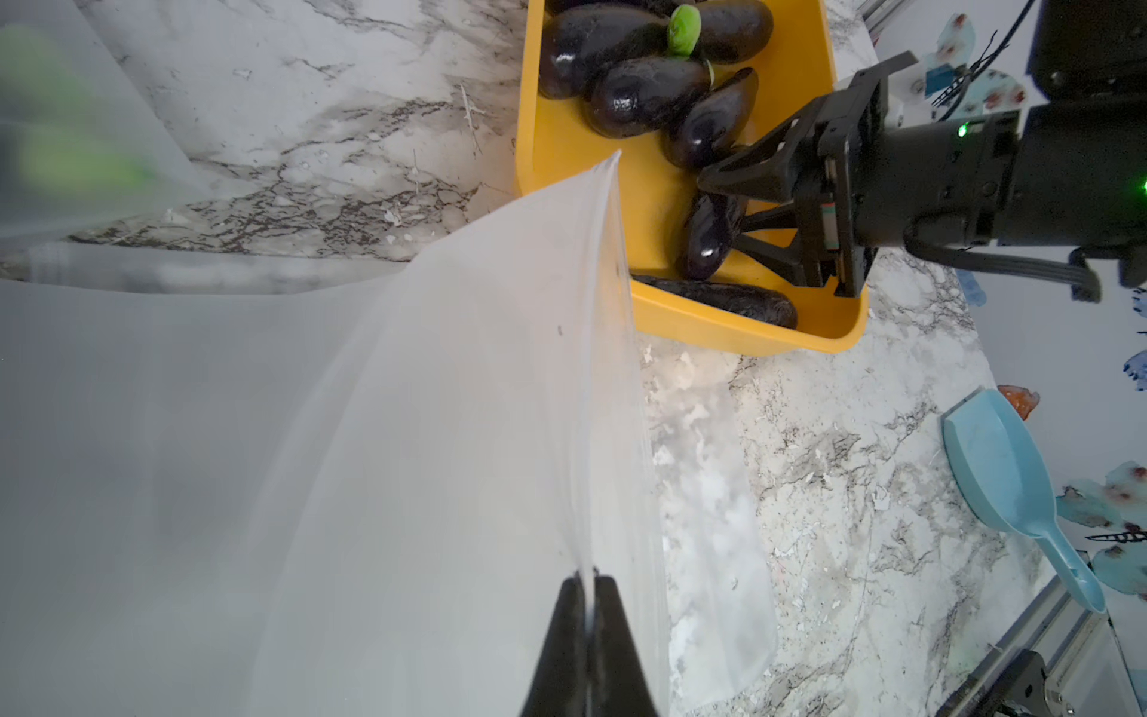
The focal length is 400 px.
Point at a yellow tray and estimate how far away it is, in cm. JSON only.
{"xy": [575, 145], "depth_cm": 28.6}
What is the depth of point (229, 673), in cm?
15.5
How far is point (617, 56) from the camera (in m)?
0.274
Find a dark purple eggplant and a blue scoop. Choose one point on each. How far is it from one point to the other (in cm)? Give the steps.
Dark purple eggplant: at (762, 305), depth ≈ 27.2 cm
Blue scoop: at (993, 454), depth ≈ 43.8 cm
Gap across the image ≈ 35.3 cm
Depth gap = 43.8 - 27.2 = 16.6 cm
Straight-line distance = √(gap across the image² + depth gap²) = √(35.3² + 16.6²) = 39.0 cm
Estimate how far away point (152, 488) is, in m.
0.157
